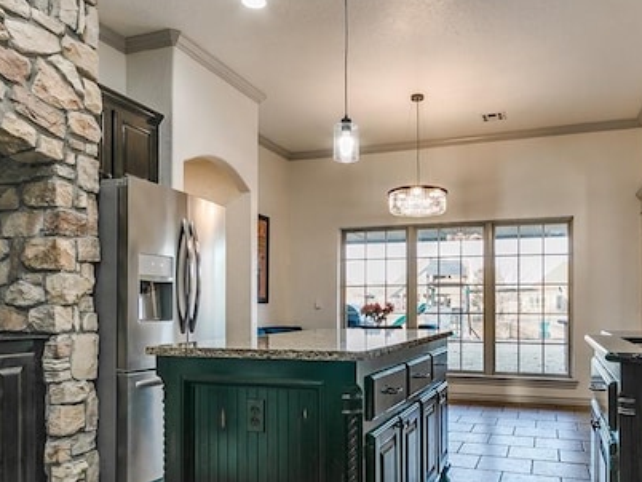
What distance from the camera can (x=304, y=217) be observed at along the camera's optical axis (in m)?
7.27

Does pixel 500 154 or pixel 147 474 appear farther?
pixel 500 154

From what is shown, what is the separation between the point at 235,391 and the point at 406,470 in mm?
864

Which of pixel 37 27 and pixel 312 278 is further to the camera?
pixel 312 278

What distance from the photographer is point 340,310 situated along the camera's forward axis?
701 cm

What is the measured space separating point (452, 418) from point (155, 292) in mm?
3189

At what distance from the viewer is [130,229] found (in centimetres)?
331

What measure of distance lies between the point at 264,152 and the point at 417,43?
9.75 ft

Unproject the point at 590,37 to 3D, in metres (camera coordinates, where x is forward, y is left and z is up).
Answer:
(4.07, -2.06, 1.55)

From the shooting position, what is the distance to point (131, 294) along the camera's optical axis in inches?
129

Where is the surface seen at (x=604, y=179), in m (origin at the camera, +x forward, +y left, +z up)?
(5.76, -3.15, 0.68)

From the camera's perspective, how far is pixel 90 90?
3396 millimetres

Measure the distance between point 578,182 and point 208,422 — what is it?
17.2 feet

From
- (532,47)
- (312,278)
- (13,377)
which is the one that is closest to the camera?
(13,377)

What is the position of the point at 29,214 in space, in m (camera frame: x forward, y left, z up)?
(3.17, 1.57, 0.13)

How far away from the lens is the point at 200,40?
4.44 m

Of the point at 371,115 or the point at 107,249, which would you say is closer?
the point at 107,249

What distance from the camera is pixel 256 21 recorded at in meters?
4.13

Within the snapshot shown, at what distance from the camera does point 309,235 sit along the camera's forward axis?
7.23 meters

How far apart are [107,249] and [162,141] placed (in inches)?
47.6

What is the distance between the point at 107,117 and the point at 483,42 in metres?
2.77

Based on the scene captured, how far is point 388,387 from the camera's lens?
2094 mm

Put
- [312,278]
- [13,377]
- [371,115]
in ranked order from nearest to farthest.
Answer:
[13,377], [371,115], [312,278]
